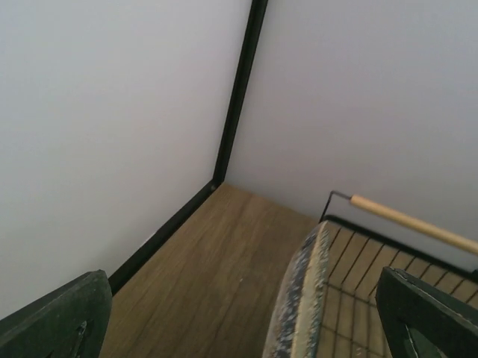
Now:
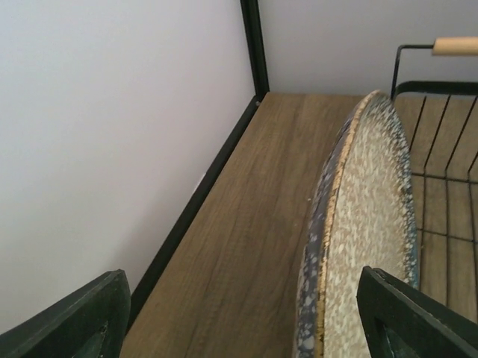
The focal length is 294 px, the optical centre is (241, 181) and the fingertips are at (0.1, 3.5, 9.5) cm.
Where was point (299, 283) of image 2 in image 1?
[281, 311]
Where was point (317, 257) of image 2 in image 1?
[298, 296]
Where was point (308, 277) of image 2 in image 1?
[291, 306]
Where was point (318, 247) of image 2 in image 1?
[299, 291]
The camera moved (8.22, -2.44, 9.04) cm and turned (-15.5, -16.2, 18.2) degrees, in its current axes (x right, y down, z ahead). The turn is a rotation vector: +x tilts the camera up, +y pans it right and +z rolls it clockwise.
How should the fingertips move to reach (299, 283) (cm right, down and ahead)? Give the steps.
Match in image 1: (281, 311)
Lens distortion: small
Without the rotation = (281, 311) rotated by (15.5, 16.2, -18.2) degrees = (393, 201)
Disparity in x = 393 - 299 = 94 px
Pixels from centre = 393 - 241 = 152 px
Depth = (focal length × move right - pixels from centre × move ahead) / disparity = (294 × 8.22 - 152 × 9.04) / 94 = (2416.68 - 1374.08) / 94 = 1042.6 / 94 = 11.1 cm
Right of the camera = (x - centre x) × depth / focal length = (299 - 241) × 11.1 / 294 = 2.2 cm
Down from the camera = (y - centre y) × depth / focal length = (283 - 181) × 11.1 / 294 = 3.9 cm
From the fingertips = (right, down, depth) - fingertips = (2.2, 3.9, 11.1) - (0.1, 3.5, 9.5) = (2.1, 0.4, 1.6) cm
Would closing now pinch that exact spot? maybe
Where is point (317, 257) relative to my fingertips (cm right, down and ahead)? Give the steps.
Match in image 1: (298, 296)
Lens distortion: small
Without the rotation = (298, 296) rotated by (15.5, 16.2, -18.2) degrees = (408, 182)
Disparity in x = 408 - 317 = 91 px
Pixels from centre = 408 - 241 = 167 px
Depth = (focal length × move right - pixels from centre × move ahead) / disparity = (294 × 8.22 - 167 × 9.04) / 91 = (2416.68 - 1509.68) / 91 = 907 / 91 = 10.0 cm
Right of the camera = (x - centre x) × depth / focal length = (317 - 241) × 10.0 / 294 = 2.6 cm
Down from the camera = (y - centre y) × depth / focal length = (257 - 181) × 10.0 / 294 = 2.6 cm
From the fingertips = (right, down, depth) - fingertips = (2.6, 2.6, 10.0) - (0.1, 3.5, 9.5) = (2.5, -0.9, 0.5) cm
Would closing now pinch that exact spot? maybe
